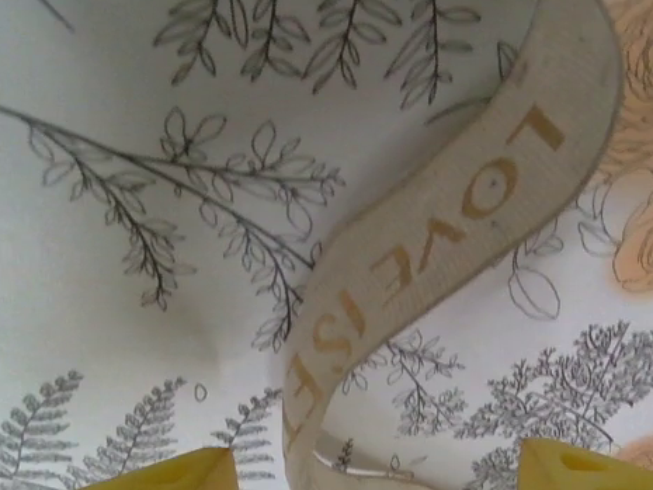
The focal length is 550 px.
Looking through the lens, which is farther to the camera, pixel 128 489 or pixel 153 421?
pixel 153 421

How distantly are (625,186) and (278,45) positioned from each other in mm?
67

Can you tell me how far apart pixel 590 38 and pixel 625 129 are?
0.028 meters

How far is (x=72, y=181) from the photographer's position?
7.7 centimetres

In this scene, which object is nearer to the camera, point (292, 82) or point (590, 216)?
point (292, 82)

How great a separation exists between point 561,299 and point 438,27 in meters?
0.066

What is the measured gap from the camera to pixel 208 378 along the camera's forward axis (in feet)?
0.348

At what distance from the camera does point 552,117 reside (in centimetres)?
6.9

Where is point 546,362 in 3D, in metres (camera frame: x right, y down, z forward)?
(0.053, 0.028, 0.126)

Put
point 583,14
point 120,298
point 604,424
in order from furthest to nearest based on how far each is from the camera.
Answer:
point 604,424
point 120,298
point 583,14

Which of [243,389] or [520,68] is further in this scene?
[243,389]

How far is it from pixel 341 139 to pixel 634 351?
3.90 inches

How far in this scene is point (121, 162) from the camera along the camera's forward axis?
0.077 m

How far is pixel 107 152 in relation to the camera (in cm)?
7.6

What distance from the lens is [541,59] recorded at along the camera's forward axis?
0.241 feet

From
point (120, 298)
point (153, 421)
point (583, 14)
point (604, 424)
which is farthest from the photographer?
point (604, 424)

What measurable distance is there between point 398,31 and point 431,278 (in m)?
0.033

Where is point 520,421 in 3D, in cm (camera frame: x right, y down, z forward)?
(5.2, 4.7, 14.0)

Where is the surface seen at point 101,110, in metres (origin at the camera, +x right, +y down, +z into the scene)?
(-0.028, -0.017, 0.072)

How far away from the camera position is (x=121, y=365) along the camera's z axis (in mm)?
100

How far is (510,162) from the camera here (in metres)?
0.073

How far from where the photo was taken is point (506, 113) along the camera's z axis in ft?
0.252

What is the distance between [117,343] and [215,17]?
0.189 ft
